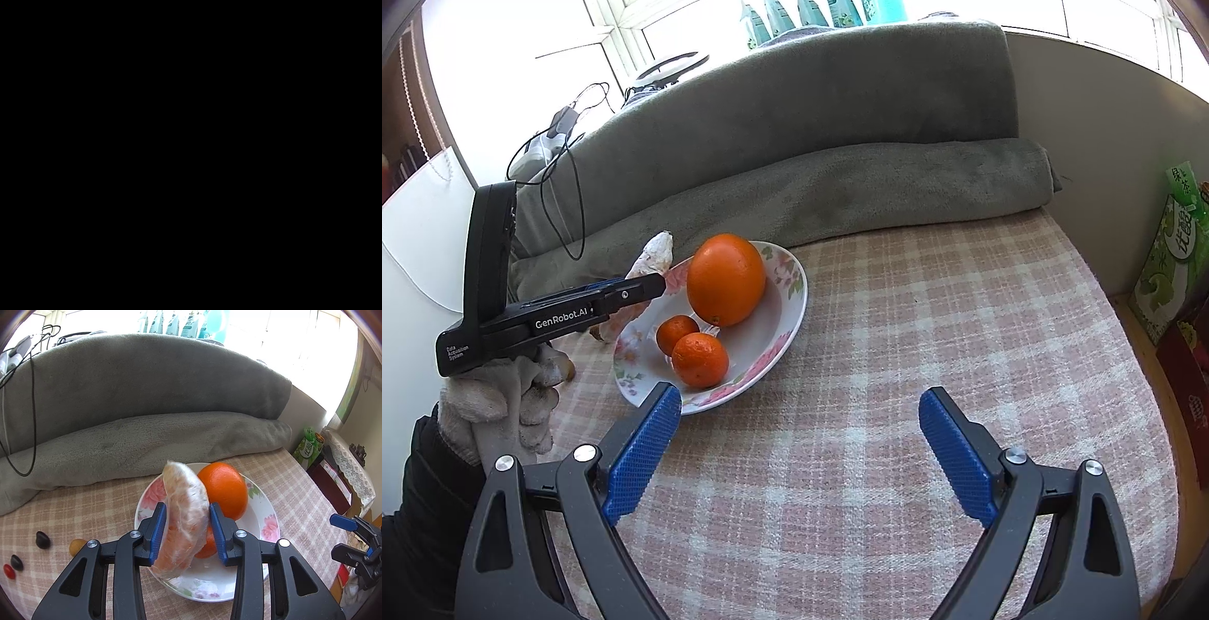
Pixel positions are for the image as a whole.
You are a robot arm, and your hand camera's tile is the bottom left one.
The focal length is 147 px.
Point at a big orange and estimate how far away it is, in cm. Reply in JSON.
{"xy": [223, 490], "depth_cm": 14.9}
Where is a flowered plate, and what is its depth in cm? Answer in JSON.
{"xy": [260, 520], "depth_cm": 17.6}
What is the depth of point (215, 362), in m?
0.18
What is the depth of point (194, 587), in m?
0.11
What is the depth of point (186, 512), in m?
0.10
